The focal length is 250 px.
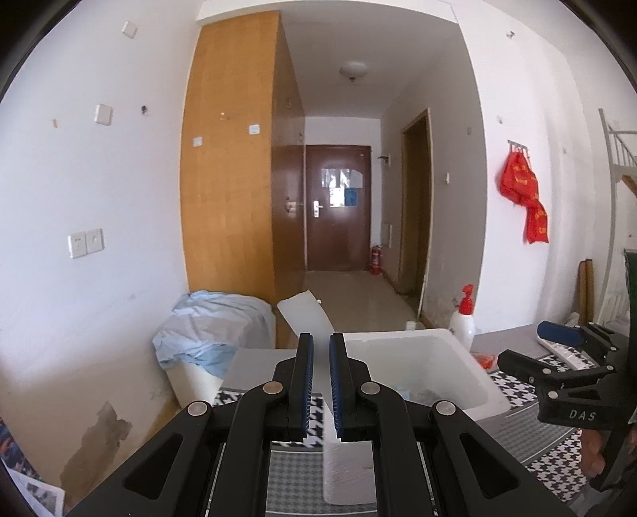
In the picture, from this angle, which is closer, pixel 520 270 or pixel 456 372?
pixel 456 372

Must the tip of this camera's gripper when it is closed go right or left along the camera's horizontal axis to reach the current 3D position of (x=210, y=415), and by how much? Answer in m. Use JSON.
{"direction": "left", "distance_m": 0.032}

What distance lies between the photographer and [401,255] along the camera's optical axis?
2835 mm

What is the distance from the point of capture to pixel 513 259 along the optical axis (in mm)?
1253

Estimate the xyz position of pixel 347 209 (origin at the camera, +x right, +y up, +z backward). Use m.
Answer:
(0.423, 1.053, -3.737)

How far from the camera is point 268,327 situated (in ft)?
4.435

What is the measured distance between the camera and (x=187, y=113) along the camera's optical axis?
111.1 centimetres

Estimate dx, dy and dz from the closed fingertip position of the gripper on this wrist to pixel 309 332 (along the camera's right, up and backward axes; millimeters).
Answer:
(-6, 4, -2)

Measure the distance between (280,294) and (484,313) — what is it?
139.5 cm

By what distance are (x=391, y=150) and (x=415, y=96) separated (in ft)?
3.558

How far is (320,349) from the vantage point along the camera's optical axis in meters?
0.127

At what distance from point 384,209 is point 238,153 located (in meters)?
2.774

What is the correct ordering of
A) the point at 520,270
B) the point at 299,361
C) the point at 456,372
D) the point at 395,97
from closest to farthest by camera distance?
the point at 299,361 → the point at 456,372 → the point at 520,270 → the point at 395,97

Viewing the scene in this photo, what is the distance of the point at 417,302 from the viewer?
250.1cm

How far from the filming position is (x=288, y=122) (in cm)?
172.3

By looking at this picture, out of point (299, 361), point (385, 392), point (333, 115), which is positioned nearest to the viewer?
point (385, 392)

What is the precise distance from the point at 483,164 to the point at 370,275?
2.672m

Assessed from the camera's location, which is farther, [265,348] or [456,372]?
[265,348]

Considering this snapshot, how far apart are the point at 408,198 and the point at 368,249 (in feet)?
4.659

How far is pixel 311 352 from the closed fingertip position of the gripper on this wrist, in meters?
0.023

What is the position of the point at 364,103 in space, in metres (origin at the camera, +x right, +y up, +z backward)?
(0.620, 2.414, -2.763)

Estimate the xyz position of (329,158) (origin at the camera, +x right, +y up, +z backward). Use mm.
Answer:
(135, 1853, -3508)

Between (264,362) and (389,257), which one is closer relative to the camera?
(264,362)

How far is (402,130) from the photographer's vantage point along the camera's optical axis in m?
2.447

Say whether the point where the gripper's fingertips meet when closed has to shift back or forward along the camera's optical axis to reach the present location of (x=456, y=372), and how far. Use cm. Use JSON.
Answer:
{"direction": "forward", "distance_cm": 11.3}

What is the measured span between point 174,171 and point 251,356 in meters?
1.247

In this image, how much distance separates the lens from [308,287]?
323.9cm
